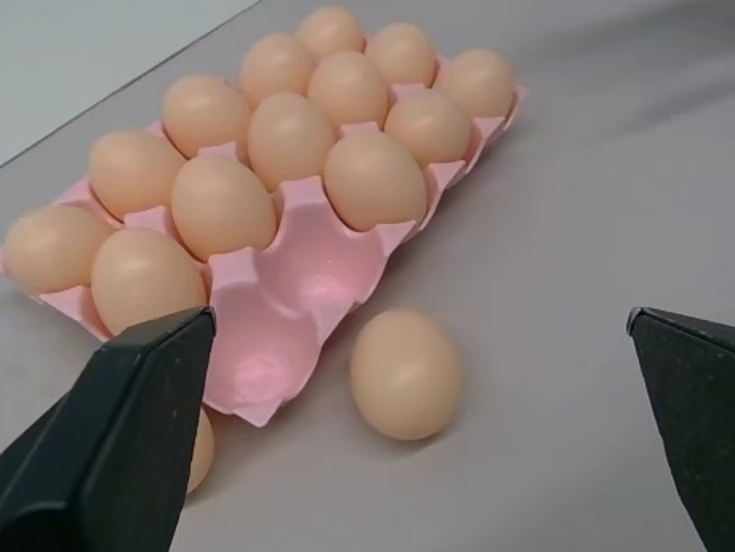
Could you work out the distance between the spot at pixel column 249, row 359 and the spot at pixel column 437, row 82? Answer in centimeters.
~17.7 cm
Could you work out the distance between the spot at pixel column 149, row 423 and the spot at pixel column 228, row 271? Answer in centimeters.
~16.0 cm
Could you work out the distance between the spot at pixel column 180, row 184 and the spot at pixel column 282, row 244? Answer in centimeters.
~4.5 cm
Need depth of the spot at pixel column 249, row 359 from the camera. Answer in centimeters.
~22.8 cm
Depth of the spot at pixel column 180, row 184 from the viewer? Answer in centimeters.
~24.0 cm
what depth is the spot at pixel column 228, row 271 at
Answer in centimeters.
~22.8 cm
